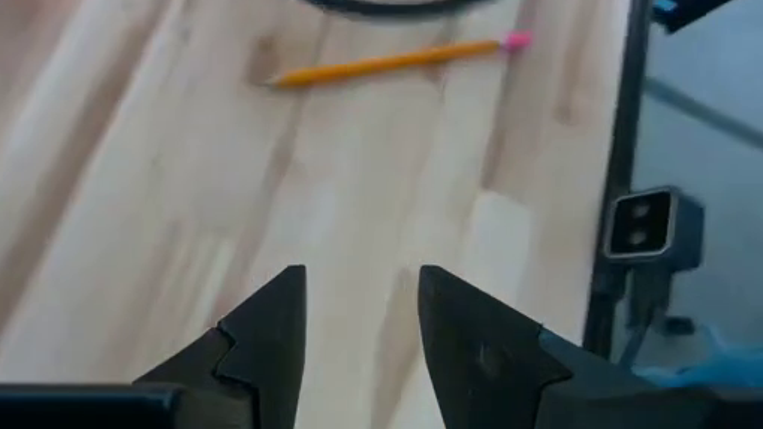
(1) Suppose two copies of the pink eraser at <521, 38> slid sideways at the same speed in opposite directions. Which way, left or right, is the one that exits the photo last going?
1: right 2: left
Solution: 2
(2) Which side of the frame should the arm head for if it wants to touch the pink eraser at <521, 38>: right or left?
1: right 2: left
Solution: 1
